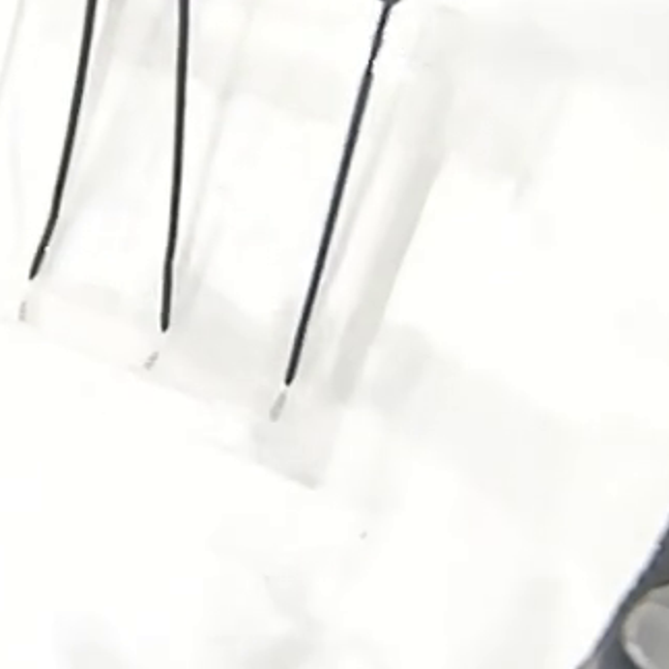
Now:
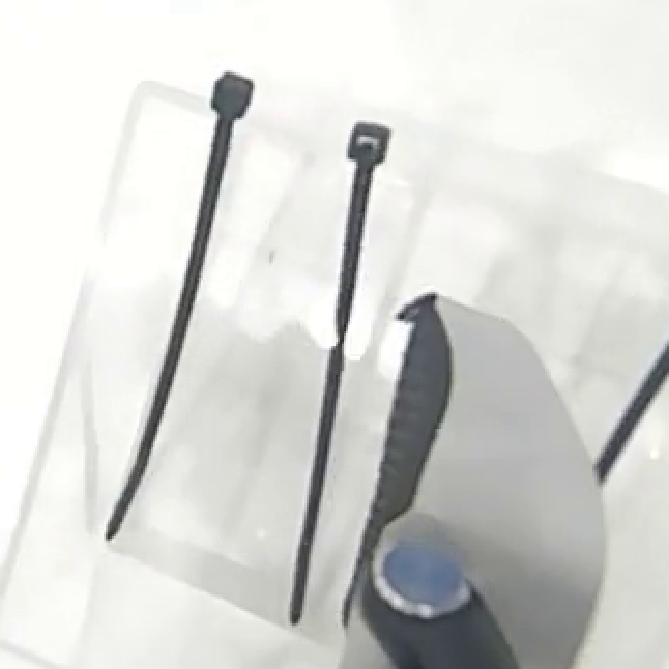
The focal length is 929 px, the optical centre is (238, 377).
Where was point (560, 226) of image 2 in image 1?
[325, 11]
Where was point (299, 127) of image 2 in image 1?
out of view
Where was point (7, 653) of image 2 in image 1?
out of view
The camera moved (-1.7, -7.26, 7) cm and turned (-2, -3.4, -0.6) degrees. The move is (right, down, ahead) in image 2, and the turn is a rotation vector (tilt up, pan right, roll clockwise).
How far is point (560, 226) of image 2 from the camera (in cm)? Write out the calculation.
In image 1: (325, 11)
Lens distortion: small
Corrected for the turn = (325, 11) rotated by (2, 3.4, 0.6) degrees = (387, -29)
Disparity in y = -29 - 226 = -255 px
Pixels from centre = -29 - 377 = -406 px
Depth = (focal length * move down - pixels from centre * move ahead) / disparity = (929 * (-7.26) - (-406) * 7) / (-255) = (-6744.54 - (-2842)) / (-255) = -3902.54 / (-255) = 15.3 cm
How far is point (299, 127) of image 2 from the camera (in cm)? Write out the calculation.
In image 1: out of view, so can't triangulate
Depth ≈ 15.9 cm
